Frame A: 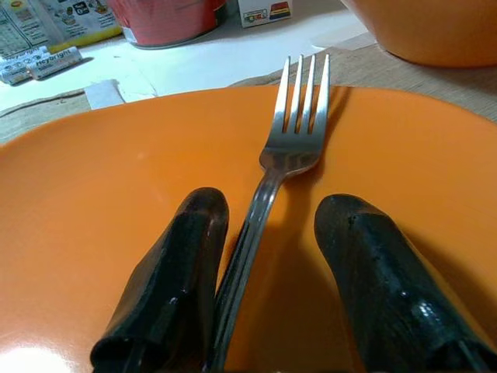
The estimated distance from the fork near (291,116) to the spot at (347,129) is 3 cm.
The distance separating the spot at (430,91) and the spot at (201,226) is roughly 15 cm.
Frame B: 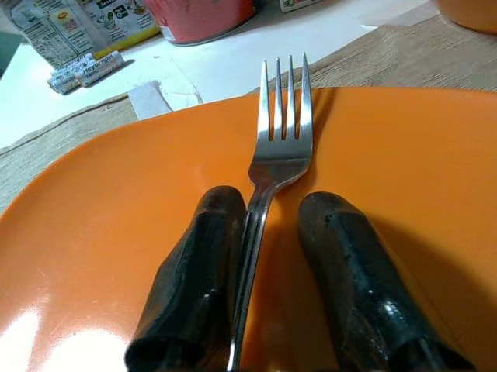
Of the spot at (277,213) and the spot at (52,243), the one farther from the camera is the spot at (52,243).
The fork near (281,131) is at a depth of 14 cm.
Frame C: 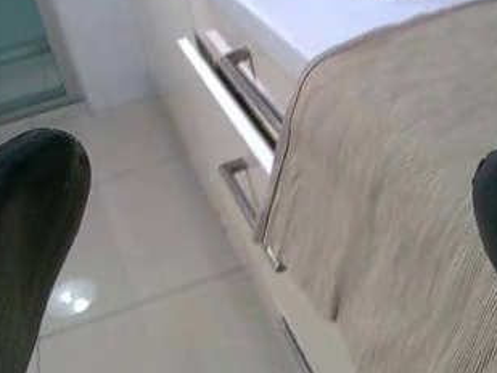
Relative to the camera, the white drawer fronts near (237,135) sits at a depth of 76 cm.
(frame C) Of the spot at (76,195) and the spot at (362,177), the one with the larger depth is the spot at (362,177).
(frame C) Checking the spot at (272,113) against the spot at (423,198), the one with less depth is the spot at (423,198).
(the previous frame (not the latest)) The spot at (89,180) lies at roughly 15 cm from the camera.
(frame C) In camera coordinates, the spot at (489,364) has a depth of 27 cm.
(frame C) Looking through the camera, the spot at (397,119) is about 36 cm away.
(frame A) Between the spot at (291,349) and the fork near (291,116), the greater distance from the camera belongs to the fork near (291,116).
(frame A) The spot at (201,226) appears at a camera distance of 7 cm.
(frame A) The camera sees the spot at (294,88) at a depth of 16 cm.
